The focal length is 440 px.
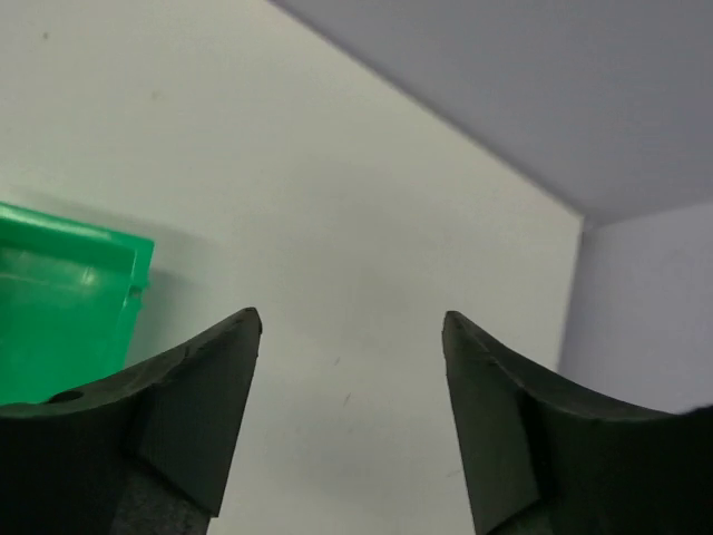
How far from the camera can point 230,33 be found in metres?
0.396

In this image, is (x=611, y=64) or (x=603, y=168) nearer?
(x=611, y=64)

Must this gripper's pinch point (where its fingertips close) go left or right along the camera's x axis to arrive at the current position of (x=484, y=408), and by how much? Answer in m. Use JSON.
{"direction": "right", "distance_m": 0.030}

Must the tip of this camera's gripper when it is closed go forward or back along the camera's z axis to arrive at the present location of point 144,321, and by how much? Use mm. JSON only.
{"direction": "forward", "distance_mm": 188}

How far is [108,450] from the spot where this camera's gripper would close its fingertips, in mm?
93

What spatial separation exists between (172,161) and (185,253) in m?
0.078

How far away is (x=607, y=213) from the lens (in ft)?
1.962

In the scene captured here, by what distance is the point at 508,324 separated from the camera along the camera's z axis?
1.686ft

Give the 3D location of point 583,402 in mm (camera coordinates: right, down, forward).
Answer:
(36, 23, 72)

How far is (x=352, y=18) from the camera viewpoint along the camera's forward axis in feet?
1.368

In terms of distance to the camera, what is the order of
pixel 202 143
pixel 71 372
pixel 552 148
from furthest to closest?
1. pixel 552 148
2. pixel 202 143
3. pixel 71 372

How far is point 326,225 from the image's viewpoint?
419mm

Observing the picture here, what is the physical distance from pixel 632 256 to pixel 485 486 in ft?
1.908

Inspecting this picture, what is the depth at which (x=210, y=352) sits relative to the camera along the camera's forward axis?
0.337ft

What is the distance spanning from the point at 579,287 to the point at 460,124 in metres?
0.293

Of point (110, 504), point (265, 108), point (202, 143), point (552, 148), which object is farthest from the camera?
point (552, 148)

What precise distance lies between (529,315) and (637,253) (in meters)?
0.174

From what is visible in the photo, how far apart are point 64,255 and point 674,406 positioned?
58.2 centimetres

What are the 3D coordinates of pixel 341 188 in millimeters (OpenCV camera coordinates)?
(-24, -75, 431)

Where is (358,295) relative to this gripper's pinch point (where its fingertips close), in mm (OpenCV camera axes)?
(-2, 11, 277)

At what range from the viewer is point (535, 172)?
0.559 m

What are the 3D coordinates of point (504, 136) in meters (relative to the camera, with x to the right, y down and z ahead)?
(0.163, -0.152, 0.514)

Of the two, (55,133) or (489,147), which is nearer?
(55,133)

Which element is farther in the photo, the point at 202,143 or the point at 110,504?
the point at 202,143

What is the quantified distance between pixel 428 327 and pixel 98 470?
414 millimetres

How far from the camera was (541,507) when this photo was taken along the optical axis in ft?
0.216

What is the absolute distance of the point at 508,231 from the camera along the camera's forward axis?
20.97 inches
